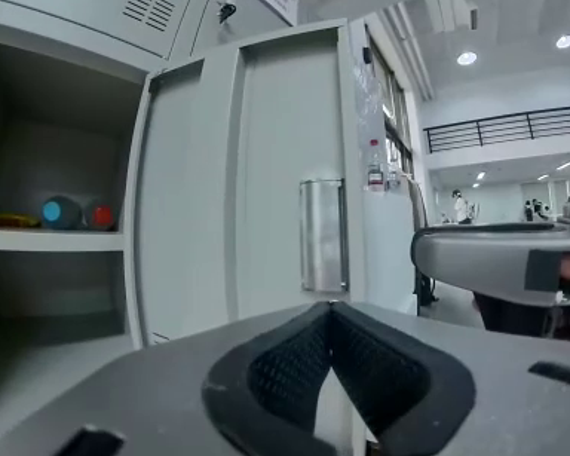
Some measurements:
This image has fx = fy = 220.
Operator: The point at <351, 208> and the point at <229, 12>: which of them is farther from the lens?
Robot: the point at <229, 12>
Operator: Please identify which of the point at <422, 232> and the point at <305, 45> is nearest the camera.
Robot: the point at <422, 232>
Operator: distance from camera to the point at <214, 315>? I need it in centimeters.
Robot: roughly 19.6cm
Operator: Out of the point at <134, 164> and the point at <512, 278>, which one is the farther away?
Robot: the point at <134, 164>
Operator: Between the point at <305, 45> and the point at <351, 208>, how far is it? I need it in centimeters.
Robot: roughly 16.4cm
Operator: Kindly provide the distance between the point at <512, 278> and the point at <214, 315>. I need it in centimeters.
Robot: roughly 21.1cm
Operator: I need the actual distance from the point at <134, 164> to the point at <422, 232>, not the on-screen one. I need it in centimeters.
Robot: roughly 29.5cm
